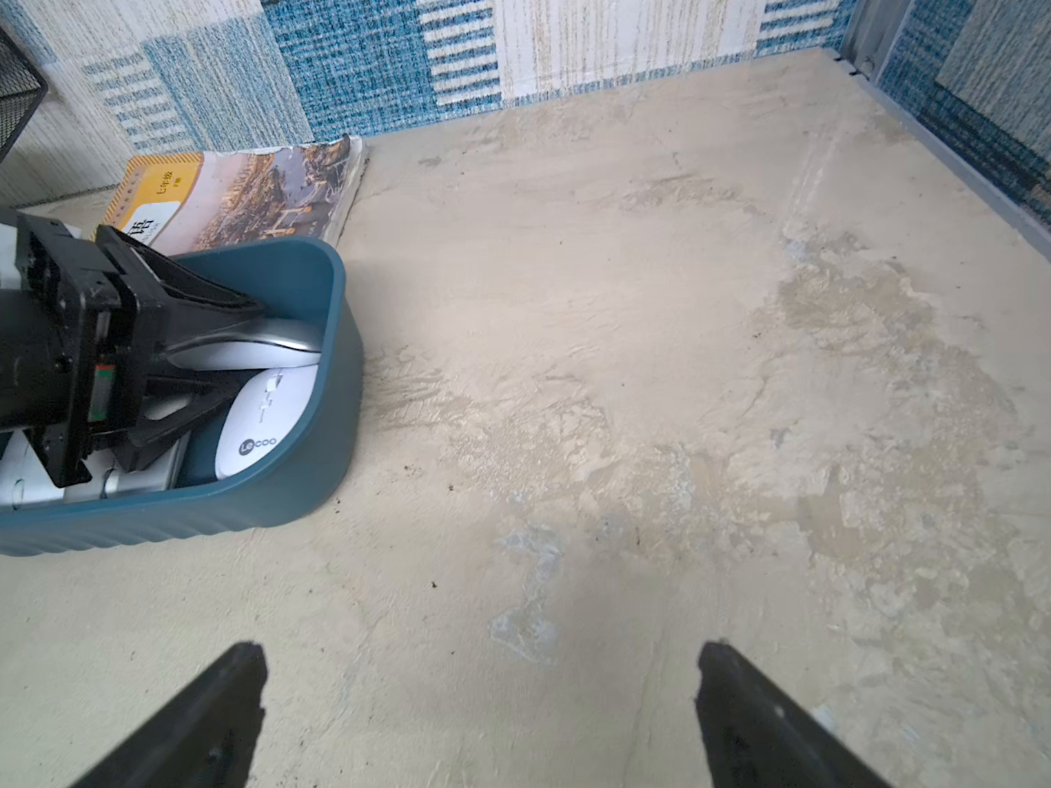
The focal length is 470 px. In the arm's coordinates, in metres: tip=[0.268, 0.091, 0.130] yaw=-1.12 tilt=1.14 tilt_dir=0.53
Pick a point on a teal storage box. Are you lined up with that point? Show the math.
Teal storage box: pixel (288, 271)
Going straight down, the gripper lands at: (531, 738)
Error right in the picture ≈ -0.134 m
Error up in the picture ≈ 0.227 m
Picture right, in the arm's axes = (cos(yaw), sin(yaw)) = (cos(-1.12), sin(-1.12)) = (0.436, -0.900)
Picture up, in the arm's axes = (-sin(yaw), cos(yaw)) = (0.900, 0.436)
Move = error right × picture right + error up × picture up = -0.134 × (0.436, -0.900) + 0.227 × (0.900, 0.436) = (0.146, 0.220) m
New position = tip + move = (0.268, 0.091) + (0.146, 0.220) = (0.414, 0.311) m
Distance to move = √(0.146² + 0.220²) = 0.264 m
Lined up (within 0.02 m)? 0.264 ≥ 0.02, so no
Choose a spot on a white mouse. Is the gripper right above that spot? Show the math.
White mouse: pixel (269, 406)
Going straight down, the gripper lands at: (531, 738)
Error right in the picture ≈ -0.130 m
Error up in the picture ≈ 0.140 m
Picture right, in the arm's axes = (cos(yaw), sin(yaw)) = (cos(-1.12), sin(-1.12)) = (0.436, -0.900)
Picture up, in the arm's axes = (-sin(yaw), cos(yaw)) = (0.900, 0.436)
Move = error right × picture right + error up × picture up = -0.130 × (0.436, -0.900) + 0.140 × (0.900, 0.436) = (0.069, 0.178) m
New position = tip + move = (0.268, 0.091) + (0.069, 0.178) = (0.337, 0.269) m
Distance to move = √(0.069² + 0.178²) = 0.191 m
Lined up (within 0.02 m)? 0.191 ≥ 0.02, so no
